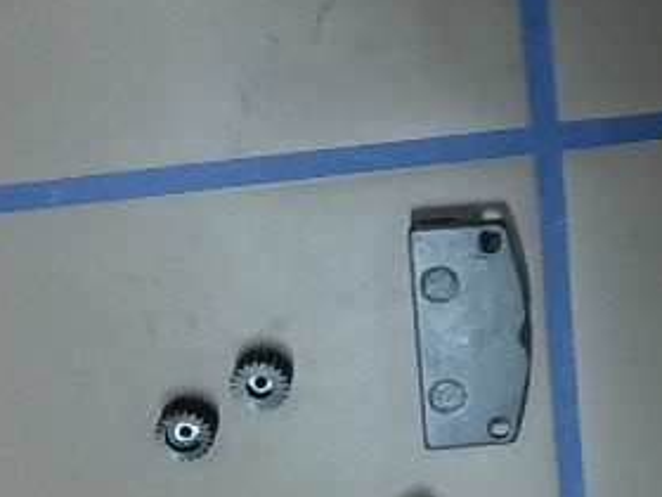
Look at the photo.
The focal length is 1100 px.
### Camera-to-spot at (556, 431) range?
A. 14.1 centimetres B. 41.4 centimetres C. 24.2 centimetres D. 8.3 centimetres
B

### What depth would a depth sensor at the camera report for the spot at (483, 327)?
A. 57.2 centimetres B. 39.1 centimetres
B

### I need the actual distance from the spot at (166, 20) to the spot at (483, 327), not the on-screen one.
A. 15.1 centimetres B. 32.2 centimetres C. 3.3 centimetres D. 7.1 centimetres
A

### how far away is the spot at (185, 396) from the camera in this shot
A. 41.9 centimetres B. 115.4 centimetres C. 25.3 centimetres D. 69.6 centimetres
A

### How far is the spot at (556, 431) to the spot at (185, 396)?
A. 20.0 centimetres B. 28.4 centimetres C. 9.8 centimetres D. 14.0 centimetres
D

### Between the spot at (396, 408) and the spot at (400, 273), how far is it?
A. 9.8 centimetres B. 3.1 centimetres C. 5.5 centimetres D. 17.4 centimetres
C

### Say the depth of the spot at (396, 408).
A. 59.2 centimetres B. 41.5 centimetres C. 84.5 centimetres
B

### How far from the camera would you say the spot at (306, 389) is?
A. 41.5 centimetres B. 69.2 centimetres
A

